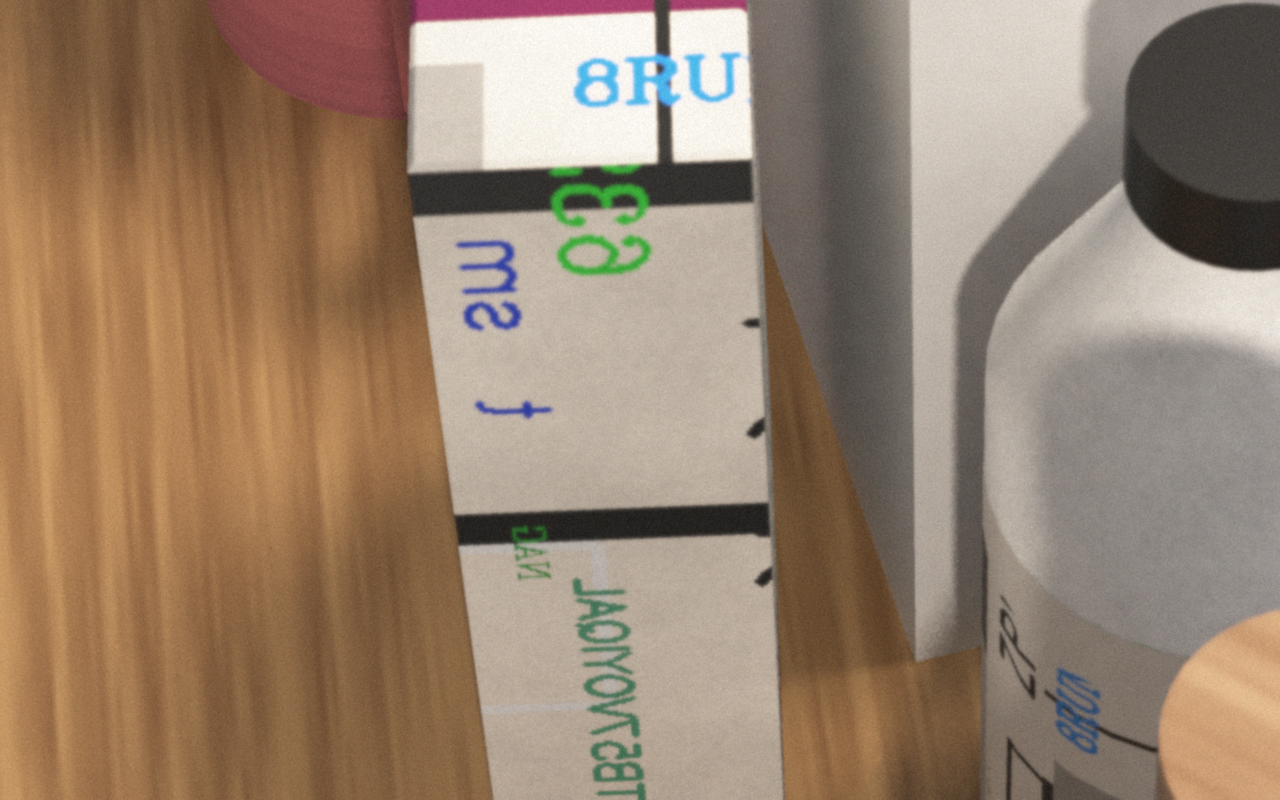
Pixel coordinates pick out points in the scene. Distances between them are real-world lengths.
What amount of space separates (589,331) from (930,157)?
6.7cm

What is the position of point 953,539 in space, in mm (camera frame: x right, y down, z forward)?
(45, 20, 711)

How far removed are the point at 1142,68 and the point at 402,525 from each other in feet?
0.69

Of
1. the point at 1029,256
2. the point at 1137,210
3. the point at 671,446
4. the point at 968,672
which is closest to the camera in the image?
the point at 1137,210

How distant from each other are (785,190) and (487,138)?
184 mm

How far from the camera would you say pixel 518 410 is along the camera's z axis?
60.9 cm

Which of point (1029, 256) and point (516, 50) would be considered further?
point (1029, 256)

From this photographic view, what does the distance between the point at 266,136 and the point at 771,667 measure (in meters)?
0.18

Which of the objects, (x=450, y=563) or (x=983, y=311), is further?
(x=450, y=563)

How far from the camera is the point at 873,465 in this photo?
0.73 meters

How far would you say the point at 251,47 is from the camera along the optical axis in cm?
80.4

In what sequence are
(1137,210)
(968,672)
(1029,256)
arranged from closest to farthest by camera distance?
(1137,210), (1029,256), (968,672)

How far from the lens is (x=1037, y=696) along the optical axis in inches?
25.03

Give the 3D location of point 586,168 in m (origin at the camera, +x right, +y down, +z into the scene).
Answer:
(-0.006, -0.027, 0.571)

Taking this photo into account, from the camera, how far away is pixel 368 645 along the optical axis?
0.74 m

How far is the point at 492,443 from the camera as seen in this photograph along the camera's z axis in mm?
614

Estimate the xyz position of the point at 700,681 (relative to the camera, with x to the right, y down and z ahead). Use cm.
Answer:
(0.8, 3.8, 65.8)

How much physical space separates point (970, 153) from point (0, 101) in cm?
22.4

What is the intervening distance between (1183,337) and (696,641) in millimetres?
97

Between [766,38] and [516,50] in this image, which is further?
[766,38]

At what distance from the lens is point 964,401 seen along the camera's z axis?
0.69 m

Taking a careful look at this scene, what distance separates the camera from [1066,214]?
2.156 ft

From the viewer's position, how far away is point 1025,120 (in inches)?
25.17
